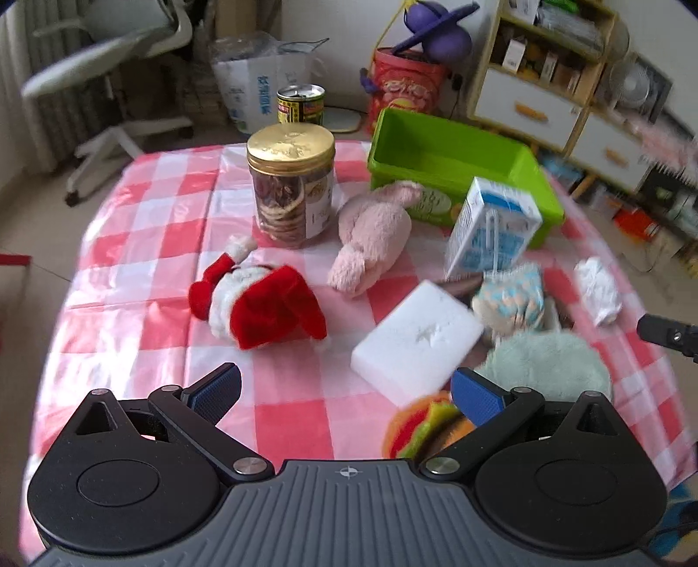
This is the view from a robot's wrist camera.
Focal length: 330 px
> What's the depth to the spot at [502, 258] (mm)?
That's 292 millimeters.
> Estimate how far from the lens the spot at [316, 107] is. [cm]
31.4 centimeters, roughly.
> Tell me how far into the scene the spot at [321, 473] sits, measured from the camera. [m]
Its depth is about 0.058 meters.
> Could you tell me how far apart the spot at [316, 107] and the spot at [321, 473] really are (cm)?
I'd say 35.2 centimeters.
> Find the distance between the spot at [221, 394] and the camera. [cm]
The camera is 11.3 centimeters from the spot at [221, 394].
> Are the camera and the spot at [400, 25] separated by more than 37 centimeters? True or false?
True
